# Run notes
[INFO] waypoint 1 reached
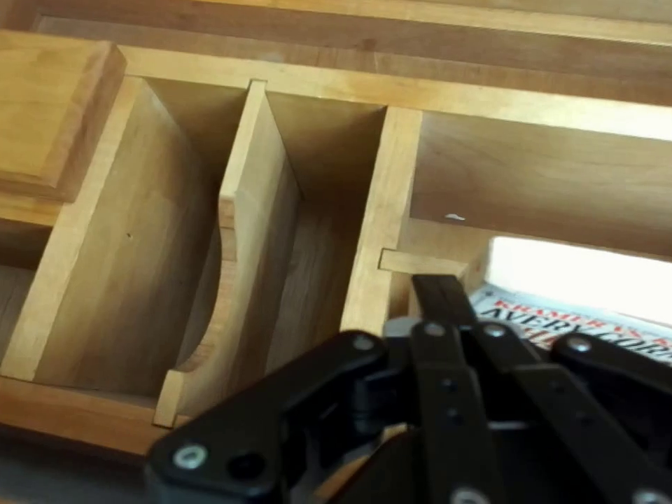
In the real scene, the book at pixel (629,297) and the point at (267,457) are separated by 5.2 inches, point to point.
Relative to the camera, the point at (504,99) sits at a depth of 9.7 inches.
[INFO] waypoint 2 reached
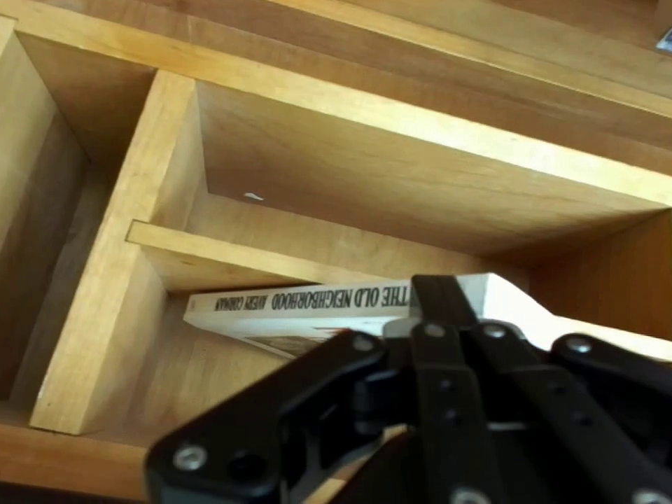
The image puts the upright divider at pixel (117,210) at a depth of 8.4 inches.
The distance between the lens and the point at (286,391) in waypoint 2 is 4.0 inches.
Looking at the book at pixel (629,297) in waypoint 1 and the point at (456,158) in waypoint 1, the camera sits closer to the book at pixel (629,297) in waypoint 1.
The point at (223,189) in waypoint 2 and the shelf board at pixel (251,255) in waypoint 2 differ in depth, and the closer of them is the shelf board at pixel (251,255) in waypoint 2.
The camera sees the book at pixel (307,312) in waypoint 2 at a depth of 8.7 inches.
